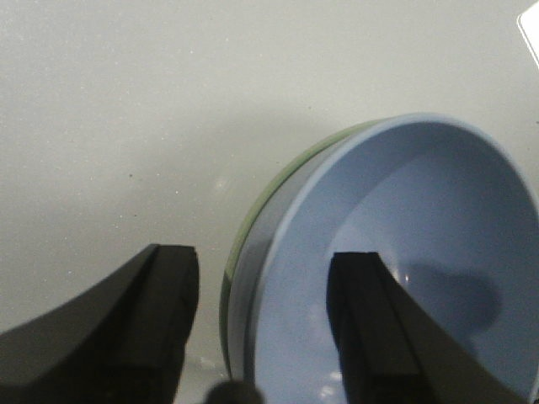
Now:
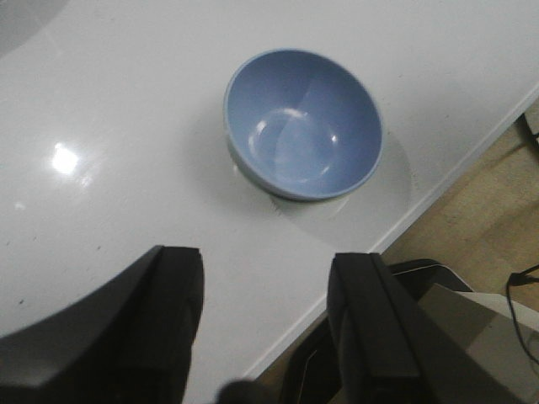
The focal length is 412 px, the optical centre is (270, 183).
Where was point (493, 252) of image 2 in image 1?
hidden
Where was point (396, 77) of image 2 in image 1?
[518, 131]
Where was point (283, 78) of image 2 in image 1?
[352, 164]
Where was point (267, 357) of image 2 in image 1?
out of view
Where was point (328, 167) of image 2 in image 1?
hidden
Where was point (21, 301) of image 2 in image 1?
out of view
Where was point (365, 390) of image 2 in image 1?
on the gripper
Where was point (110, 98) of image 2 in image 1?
out of view
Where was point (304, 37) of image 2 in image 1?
[374, 18]
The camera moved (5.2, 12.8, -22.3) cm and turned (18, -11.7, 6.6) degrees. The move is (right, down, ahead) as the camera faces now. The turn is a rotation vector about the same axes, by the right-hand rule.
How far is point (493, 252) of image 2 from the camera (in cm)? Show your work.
In image 1: hidden, so can't triangulate
Depth by eye ≈ 121.6 cm
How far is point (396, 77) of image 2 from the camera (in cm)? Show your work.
In image 1: (518, 131)
Lens distortion: small
With the camera's turn undone = (518, 131) rotated by (-18, 11.7, -6.6) degrees = (649, 225)
Shift in x = 649 − 396 = 253 px
Pixels from centre = 649 − 270 = 379 px
Depth = (focal length × move right − pixels from centre × move ahead) / shift = (412 × 5.2 − 379 × (-22.3)) / 253 = (2142.4 − (-8451.7)) / 253 = 10594.1 / 253 = 41.9 cm
